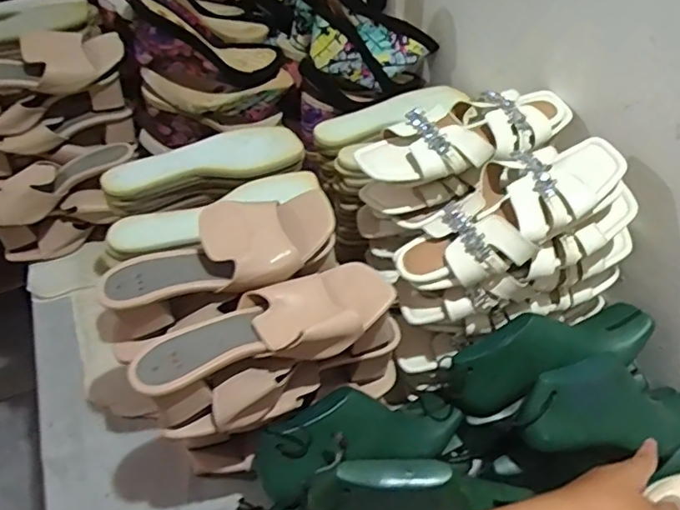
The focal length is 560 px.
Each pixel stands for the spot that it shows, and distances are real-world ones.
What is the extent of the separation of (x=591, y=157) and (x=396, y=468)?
35.6 cm

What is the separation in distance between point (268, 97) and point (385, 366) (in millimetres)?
470

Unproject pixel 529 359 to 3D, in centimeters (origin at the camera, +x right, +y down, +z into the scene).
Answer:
(19.4, 10.7, 57.9)

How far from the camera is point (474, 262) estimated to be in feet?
1.779

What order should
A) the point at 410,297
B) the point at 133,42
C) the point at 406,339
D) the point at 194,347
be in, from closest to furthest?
1. the point at 194,347
2. the point at 410,297
3. the point at 406,339
4. the point at 133,42

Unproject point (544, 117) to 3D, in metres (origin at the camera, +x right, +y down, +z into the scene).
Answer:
(0.228, -0.153, 0.626)

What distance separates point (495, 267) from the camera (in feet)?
1.757

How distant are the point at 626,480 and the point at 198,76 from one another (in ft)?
2.231

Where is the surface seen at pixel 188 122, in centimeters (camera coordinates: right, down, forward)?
(-21.8, -19.1, 80.1)

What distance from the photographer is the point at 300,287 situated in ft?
1.762

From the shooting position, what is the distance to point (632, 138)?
591 mm

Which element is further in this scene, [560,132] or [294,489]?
[560,132]

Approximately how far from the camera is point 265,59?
2.770ft

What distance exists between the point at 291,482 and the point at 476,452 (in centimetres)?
22.8

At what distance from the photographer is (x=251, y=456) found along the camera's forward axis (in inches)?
22.54

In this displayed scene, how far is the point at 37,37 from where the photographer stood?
0.748 meters

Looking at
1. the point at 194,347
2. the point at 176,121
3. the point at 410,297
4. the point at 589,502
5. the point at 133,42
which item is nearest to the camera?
the point at 589,502

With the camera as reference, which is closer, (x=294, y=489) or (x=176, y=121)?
(x=294, y=489)

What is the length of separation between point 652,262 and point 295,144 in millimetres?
443

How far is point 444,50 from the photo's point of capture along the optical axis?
0.877 m

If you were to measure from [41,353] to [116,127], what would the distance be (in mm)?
341

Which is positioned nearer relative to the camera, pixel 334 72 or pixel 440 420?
pixel 440 420

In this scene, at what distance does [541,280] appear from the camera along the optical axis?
0.581m
